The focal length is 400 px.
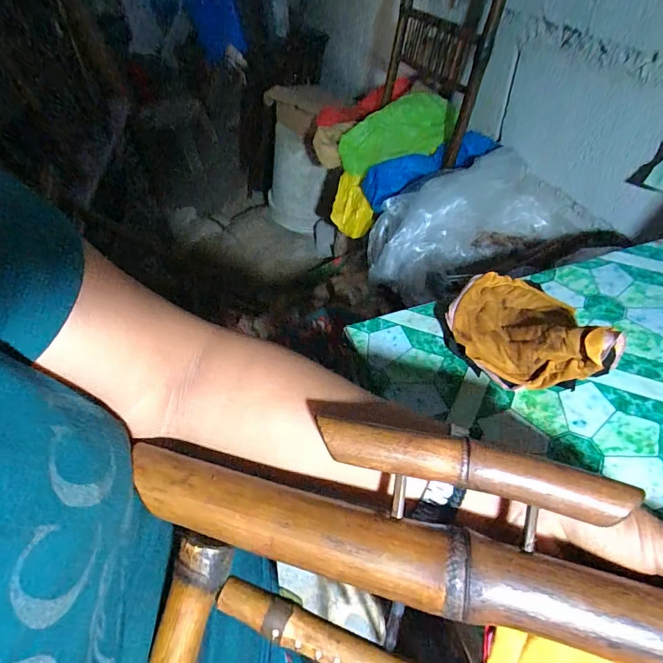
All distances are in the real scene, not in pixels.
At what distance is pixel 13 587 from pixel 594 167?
0.816 metres

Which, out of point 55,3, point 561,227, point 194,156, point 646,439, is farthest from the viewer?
point 194,156

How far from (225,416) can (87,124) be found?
5.195 feet

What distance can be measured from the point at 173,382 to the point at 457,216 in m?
0.546

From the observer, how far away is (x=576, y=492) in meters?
0.195

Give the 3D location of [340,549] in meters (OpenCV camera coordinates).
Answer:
(0.004, 0.107, 0.199)

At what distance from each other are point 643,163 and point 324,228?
867mm

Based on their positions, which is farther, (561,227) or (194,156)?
(194,156)

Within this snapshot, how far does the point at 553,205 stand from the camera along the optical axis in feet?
2.332

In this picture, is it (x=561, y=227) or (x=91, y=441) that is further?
(x=561, y=227)

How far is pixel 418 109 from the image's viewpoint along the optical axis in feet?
2.720

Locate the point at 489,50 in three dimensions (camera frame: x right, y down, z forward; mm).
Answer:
(276, -489, 705)

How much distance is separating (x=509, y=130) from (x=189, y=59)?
1638 millimetres

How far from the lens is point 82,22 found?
1320 millimetres

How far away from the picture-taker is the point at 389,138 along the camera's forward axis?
0.824 meters

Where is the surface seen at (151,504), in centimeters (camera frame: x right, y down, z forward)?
(-9.9, 9.5, 22.2)

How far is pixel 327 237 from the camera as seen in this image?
1286 millimetres

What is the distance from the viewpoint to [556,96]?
2.226 ft

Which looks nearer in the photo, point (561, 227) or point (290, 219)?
point (561, 227)

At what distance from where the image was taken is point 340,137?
88.9cm

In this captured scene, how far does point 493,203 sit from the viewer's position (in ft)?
2.317

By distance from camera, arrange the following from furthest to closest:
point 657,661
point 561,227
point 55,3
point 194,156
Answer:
point 194,156, point 55,3, point 561,227, point 657,661

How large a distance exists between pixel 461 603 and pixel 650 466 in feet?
0.775
